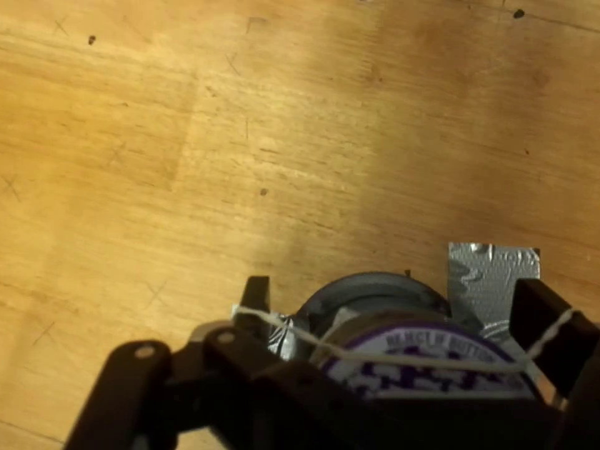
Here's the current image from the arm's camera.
* **the spot at pixel (0, 67) observed depth:** 28.6 cm
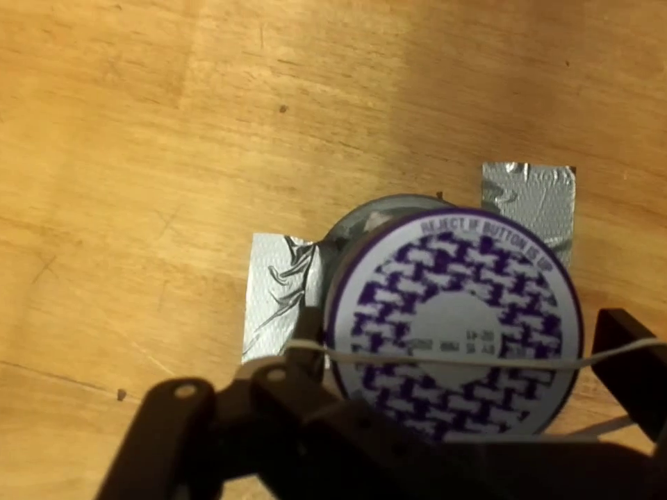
* **the spot at pixel (472, 248) observed depth:** 13.0 cm
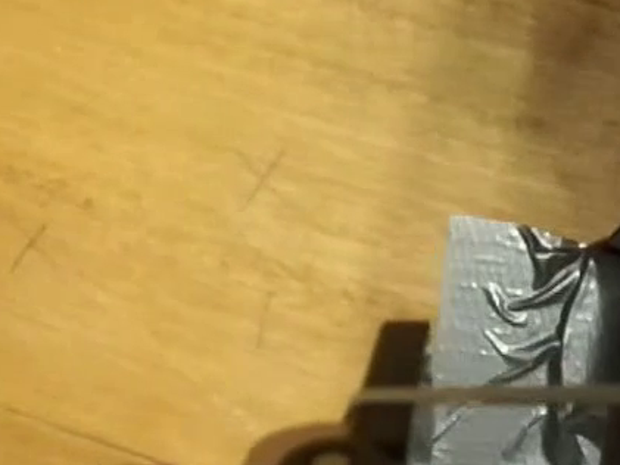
* **the spot at pixel (483, 164) observed depth:** 23.7 cm
